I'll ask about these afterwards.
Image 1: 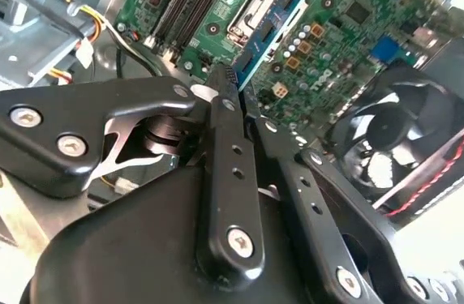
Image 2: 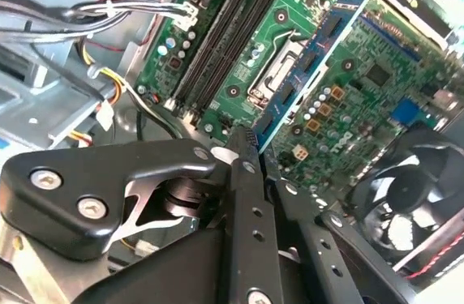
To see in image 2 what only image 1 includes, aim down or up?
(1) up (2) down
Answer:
2
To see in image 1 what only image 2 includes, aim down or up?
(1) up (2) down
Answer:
1
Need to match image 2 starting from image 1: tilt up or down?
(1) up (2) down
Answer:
1
